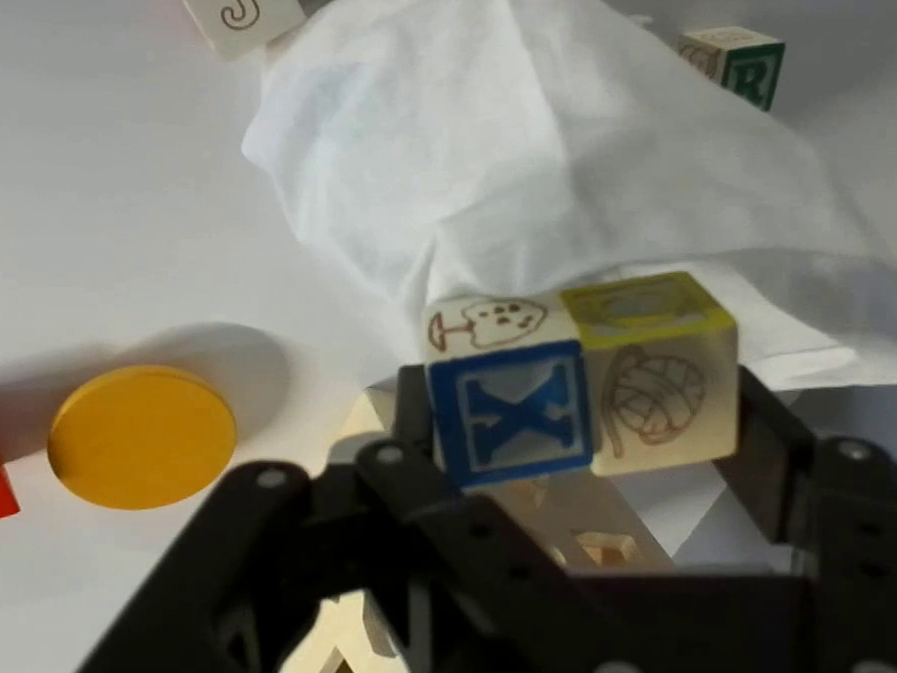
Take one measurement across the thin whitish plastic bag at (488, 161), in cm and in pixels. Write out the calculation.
True size ~ 17.0 cm
Opposite edges: (243, 142), (846, 189)
Size in pixels = sqrt((846 - 243)**2 + (189 - 142)**2) = 605 px
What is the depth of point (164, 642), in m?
0.083
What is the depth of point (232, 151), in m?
0.272
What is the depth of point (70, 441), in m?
0.290
